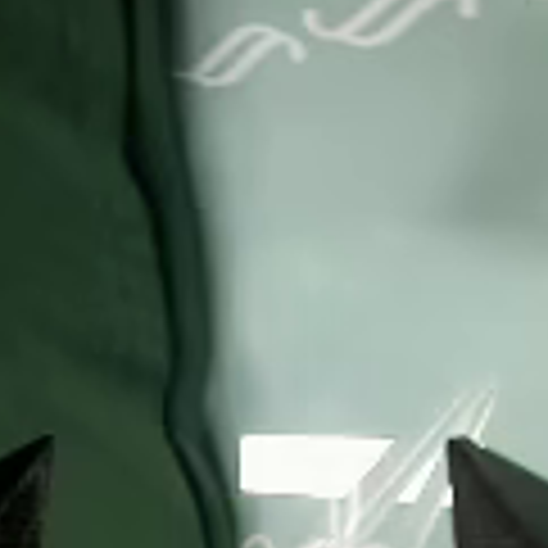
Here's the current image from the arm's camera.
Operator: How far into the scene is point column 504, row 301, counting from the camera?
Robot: 20.0 centimeters
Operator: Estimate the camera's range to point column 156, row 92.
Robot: 22.1 centimeters
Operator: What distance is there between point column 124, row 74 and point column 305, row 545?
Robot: 13.1 centimeters
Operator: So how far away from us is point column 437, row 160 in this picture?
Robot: 19.3 centimeters
